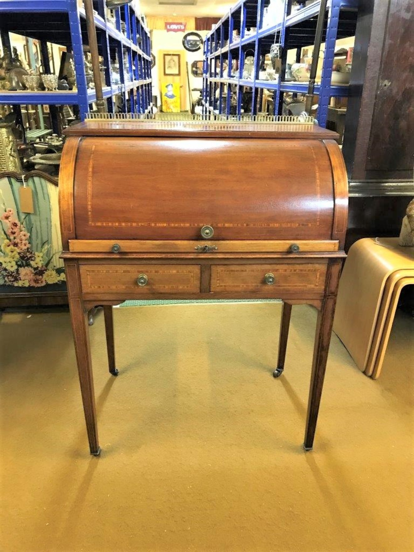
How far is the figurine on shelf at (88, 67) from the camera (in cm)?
309.6
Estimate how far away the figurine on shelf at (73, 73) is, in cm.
285.9
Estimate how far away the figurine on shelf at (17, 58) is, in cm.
283.2
